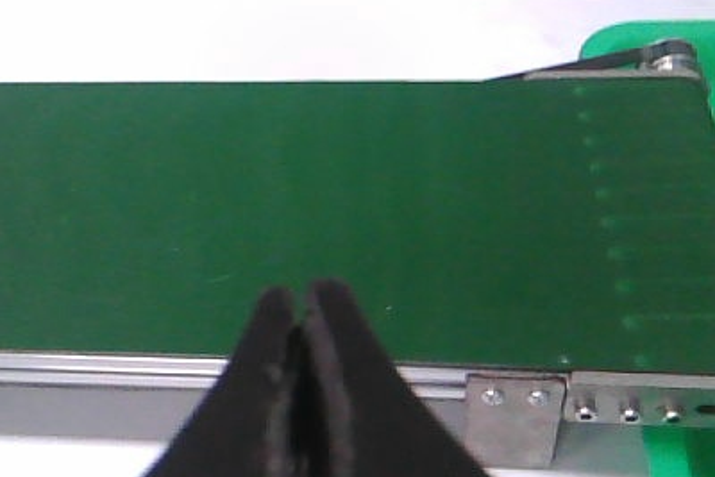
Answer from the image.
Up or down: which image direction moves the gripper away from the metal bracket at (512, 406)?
Up
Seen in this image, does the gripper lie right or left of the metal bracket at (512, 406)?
Left
